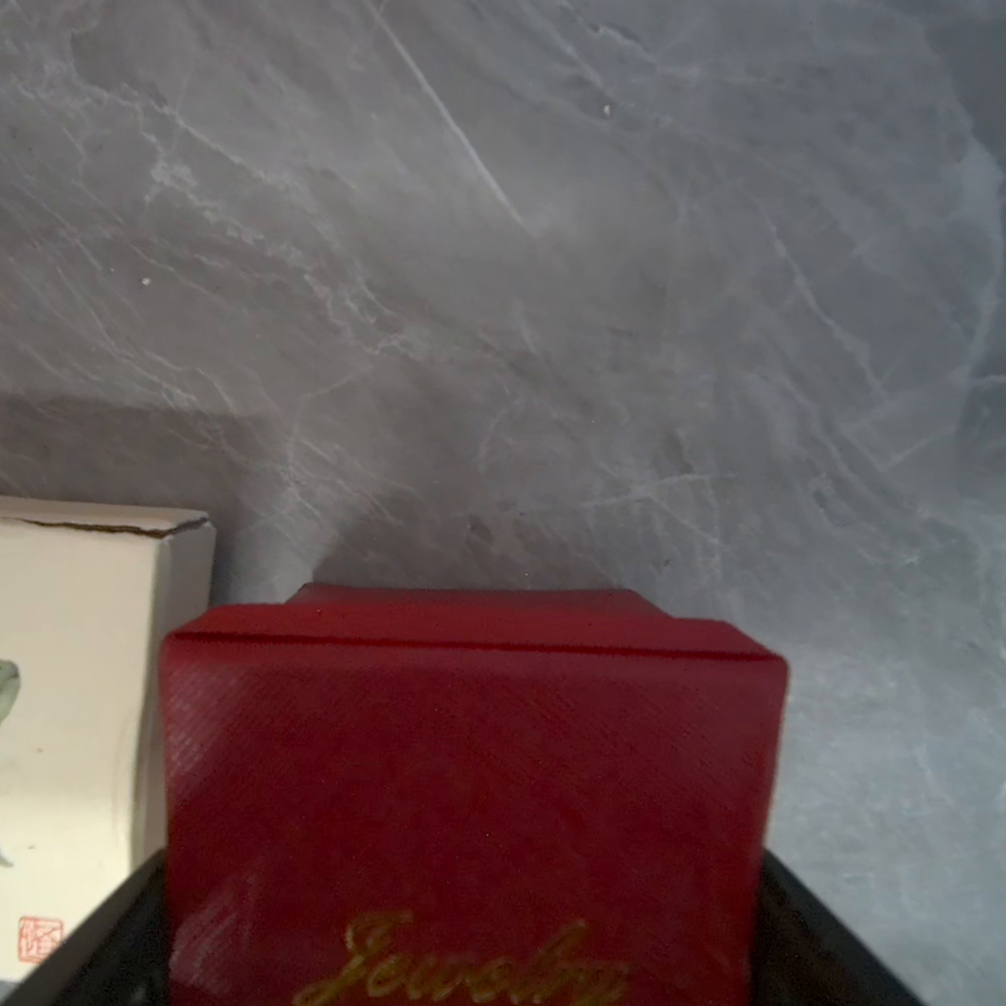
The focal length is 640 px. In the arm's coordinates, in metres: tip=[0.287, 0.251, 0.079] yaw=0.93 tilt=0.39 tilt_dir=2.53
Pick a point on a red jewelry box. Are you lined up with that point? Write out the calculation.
Red jewelry box: at (470, 780)
Going straight down, the gripper lands at: (463, 883)
Error right in the picture ≈ 0.001 m
Error up in the picture ≈ 0.021 m
Picture right, in the arm's axes = (cos(yaw), sin(yaw)) = (cos(0.93), sin(0.93)) = (0.598, 0.802)
Picture up, in the arm's axes = (-sin(yaw), cos(yaw)) = (-0.802, 0.598)
Move = error right × picture right + error up × picture up = 0.001 × (0.598, 0.802) + 0.021 × (-0.802, 0.598) = (-0.016, 0.013) m
Target = tip + move = (0.287, 0.251) + (-0.016, 0.013) = (0.271, 0.264) m
Length of the move = √((-0.016)² + 0.013²) = 0.021 m
Lined up (within 0.02 m)? 0.021 ≥ 0.02, so no
